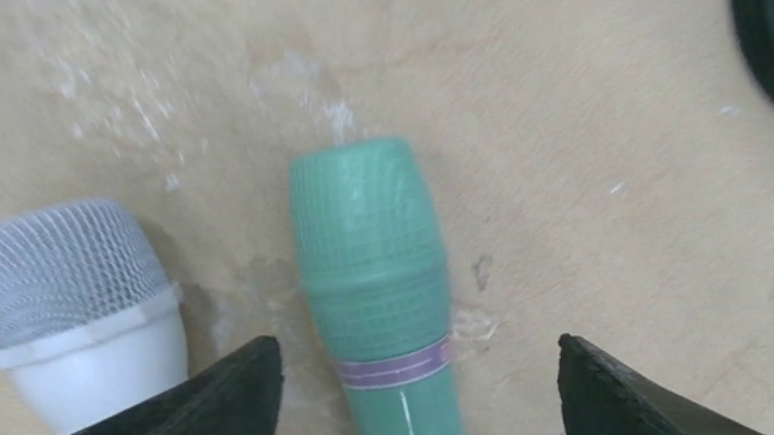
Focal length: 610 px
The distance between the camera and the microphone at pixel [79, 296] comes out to 147 mm.
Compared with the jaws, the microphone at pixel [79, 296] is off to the left.
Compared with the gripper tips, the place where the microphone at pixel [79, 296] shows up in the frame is higher.
